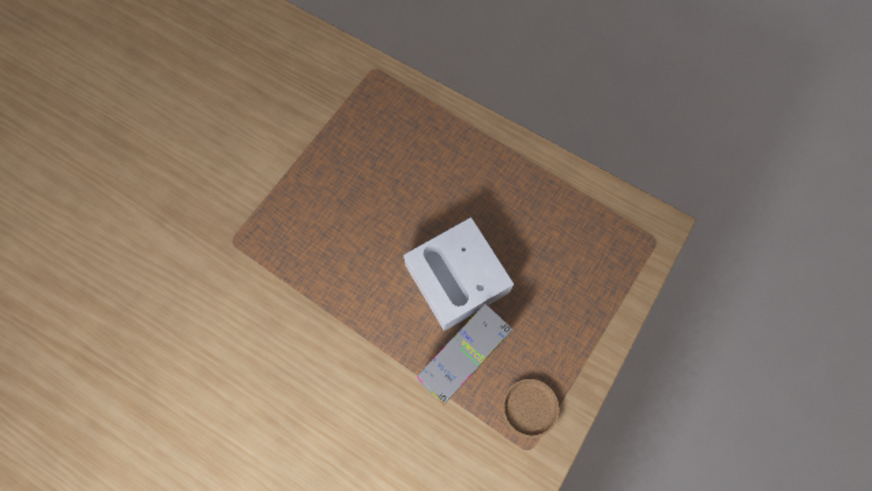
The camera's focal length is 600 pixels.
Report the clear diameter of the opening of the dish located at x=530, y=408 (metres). 0.07 m
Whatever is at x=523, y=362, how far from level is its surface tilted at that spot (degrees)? 0 degrees
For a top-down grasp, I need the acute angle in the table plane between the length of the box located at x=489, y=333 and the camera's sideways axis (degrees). 46 degrees
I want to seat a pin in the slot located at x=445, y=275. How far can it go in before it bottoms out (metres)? 0.03 m
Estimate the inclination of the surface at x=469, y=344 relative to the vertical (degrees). 90 degrees
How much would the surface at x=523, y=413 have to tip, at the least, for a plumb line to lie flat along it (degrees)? 90 degrees
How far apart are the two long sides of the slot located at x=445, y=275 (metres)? 0.03 m
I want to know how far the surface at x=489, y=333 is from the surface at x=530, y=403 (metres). 0.12 m
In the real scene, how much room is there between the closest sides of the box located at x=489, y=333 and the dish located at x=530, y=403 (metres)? 0.05 m
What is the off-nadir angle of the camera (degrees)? 17 degrees
